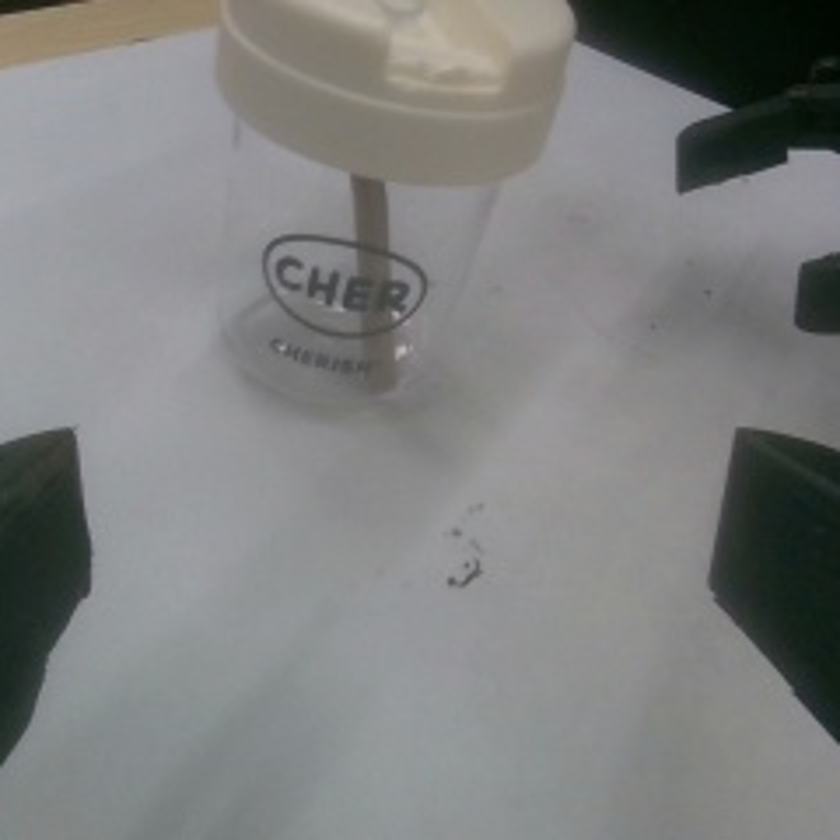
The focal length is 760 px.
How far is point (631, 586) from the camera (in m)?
0.211
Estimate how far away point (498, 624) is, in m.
0.194
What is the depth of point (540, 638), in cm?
19.3
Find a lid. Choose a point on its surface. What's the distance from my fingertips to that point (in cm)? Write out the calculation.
Where the fingertips would meet: pixel (394, 463), depth ≈ 11.2 cm
Lid: pixel (404, 89), depth ≈ 15.1 cm
Ahead = object depth − fingertip depth = 15.1 − 11.2 = 3.9 cm
Right of the fingertips ≈ 0.6 cm
Down from the fingertips ≈ -7.3 cm
Straight-line distance = √(ahead² + right² + down²) = √(3.9² + 0.6² + (-7.3)²) = 8.3 cm
